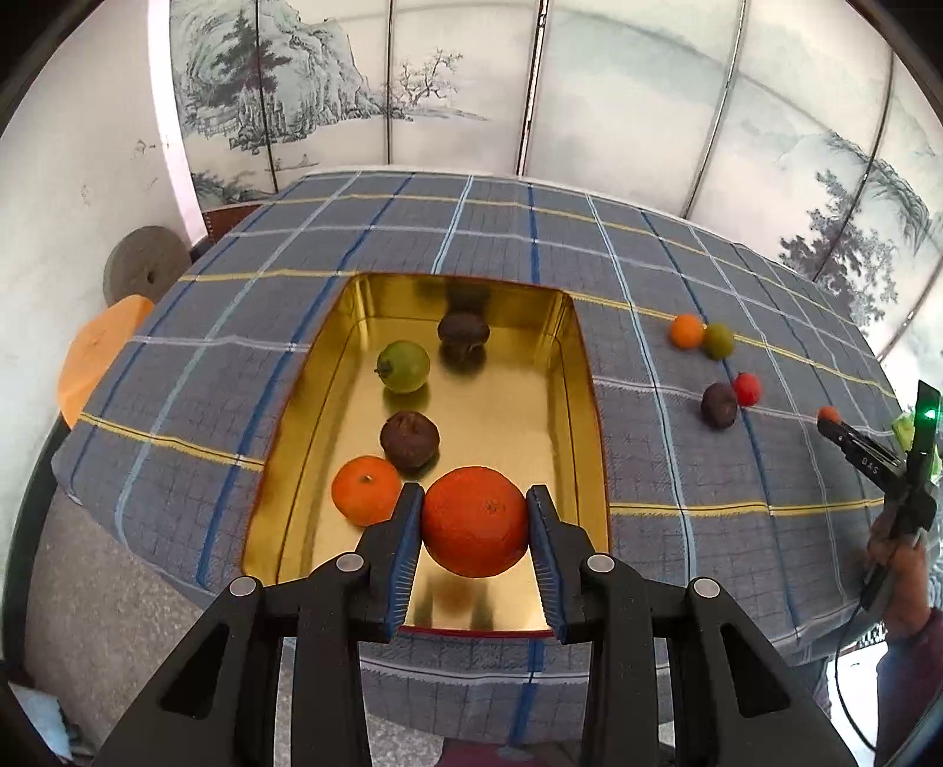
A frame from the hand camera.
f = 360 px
<question>From the gold tin tray at column 581, row 377, how far is the green fruit at column 404, row 366?</question>
<answer>115 mm</answer>
<question>Edge to edge, how wide is the green fruit?</question>
<answer>36 mm</answer>
<question>The gold tin tray is how far from the camera?</question>
<answer>227 mm</answer>
<question>I'd like the distance from the camera to the green fruit.</question>
<answer>233 mm</answer>
<question>Distance of the painted folding screen from the lens?</question>
<answer>626 mm</answer>
